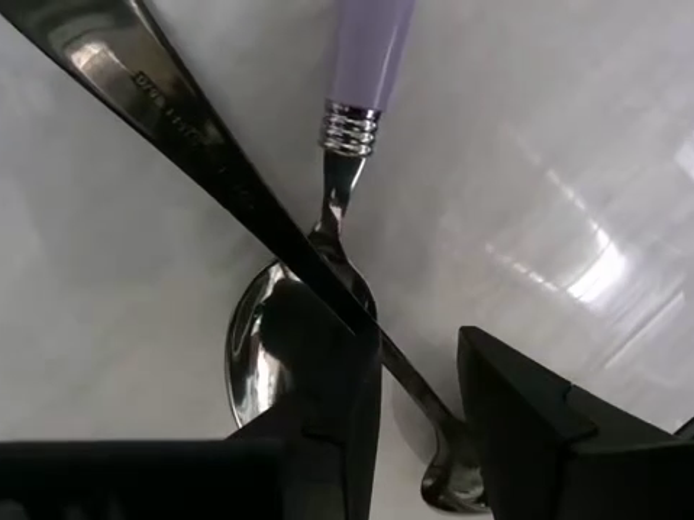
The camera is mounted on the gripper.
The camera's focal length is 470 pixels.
For pointing straight at the black spoon located at (x=183, y=122), is the needed shift up or down in the camera frame?
Up
Find the gripper displacement, left-right and up-down in the camera view, that aligns it with the purple-handled spoon located at (x=342, y=190). I need it in centimeters. No need to be exact.
2 centimeters to the left; 3 centimeters up
What's the forward offset of the purple-handled spoon located at (x=342, y=190) from the fingertips along the tool axis? I need it in centimeters. No need to be exact.
~2 centimeters
How far is the black spoon located at (x=183, y=122) laterally from where the fingertips are? I need it in centimeters. No need to be exact.
5 centimeters to the left
